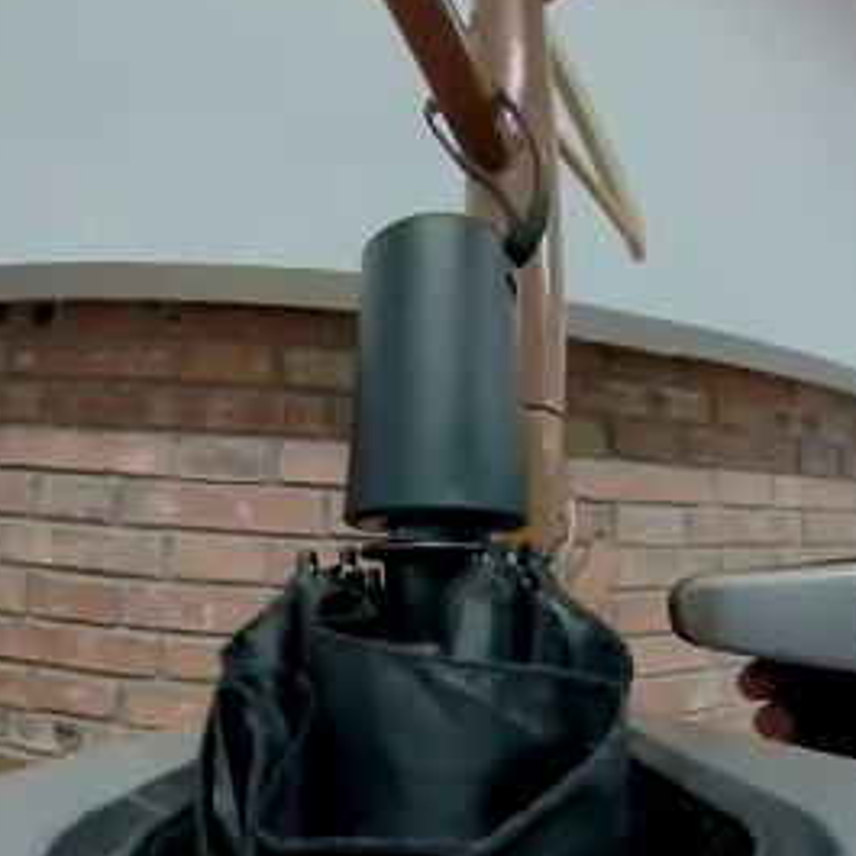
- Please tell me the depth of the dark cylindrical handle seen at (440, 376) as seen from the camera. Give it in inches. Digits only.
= 3.7
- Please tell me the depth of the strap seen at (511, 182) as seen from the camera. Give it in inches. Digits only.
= 5.5
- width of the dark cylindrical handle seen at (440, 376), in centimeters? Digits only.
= 3.3
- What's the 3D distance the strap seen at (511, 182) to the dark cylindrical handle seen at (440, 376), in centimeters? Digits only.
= 8.8
